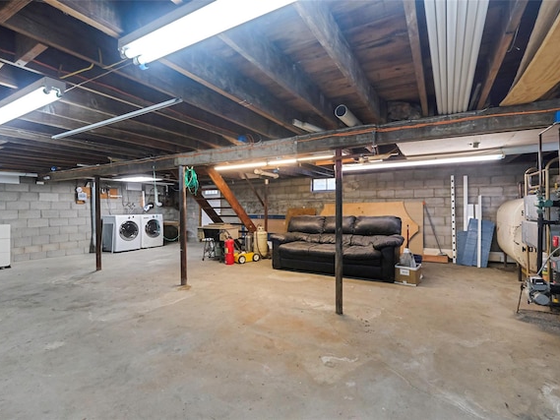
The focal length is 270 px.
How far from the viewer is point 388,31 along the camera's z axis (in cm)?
156

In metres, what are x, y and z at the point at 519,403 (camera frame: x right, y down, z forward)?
(1.46, 1.19, 1.62)

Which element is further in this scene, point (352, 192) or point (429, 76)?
point (352, 192)

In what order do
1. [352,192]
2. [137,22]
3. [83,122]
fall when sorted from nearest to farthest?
[137,22] < [83,122] < [352,192]

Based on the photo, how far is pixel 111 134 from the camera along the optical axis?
131 inches

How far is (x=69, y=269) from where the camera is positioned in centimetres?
550

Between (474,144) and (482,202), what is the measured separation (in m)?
2.66

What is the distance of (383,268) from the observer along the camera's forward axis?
4201 millimetres

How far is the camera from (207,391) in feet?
5.91

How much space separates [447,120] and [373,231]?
2844 mm

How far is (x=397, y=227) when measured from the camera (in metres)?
4.93

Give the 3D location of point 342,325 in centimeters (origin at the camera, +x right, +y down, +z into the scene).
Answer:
(63, 117, 273)

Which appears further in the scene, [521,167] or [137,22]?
[521,167]

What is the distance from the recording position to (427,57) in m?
1.83

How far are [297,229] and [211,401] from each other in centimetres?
425

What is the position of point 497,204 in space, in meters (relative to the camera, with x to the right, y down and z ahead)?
(4.25, -0.11, 5.17)

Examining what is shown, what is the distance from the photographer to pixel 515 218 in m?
3.97

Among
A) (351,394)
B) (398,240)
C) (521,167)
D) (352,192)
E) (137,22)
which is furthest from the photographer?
(352,192)

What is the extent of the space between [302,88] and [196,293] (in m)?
3.02

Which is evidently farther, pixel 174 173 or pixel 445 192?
pixel 174 173

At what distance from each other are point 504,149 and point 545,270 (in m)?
1.64

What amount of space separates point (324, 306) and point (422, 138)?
2153 millimetres

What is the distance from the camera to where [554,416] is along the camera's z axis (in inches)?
59.5
